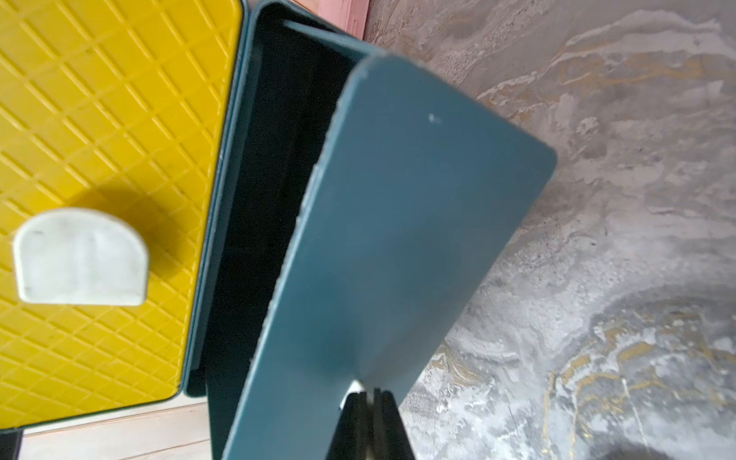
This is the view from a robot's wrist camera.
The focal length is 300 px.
* **the point at (424, 329) distance from lens:** 0.100 m
* **sensor-to-point at (118, 287) distance:** 0.113 m
* **deeper of the point at (688, 458) and the point at (491, 335):** the point at (491, 335)
* **sensor-to-point at (174, 7) distance:** 0.087 m
* **larger camera distance the point at (220, 153) or the point at (121, 7):** the point at (220, 153)
* **straight-line distance the point at (121, 7) to the point at (174, 7):** 0.013 m
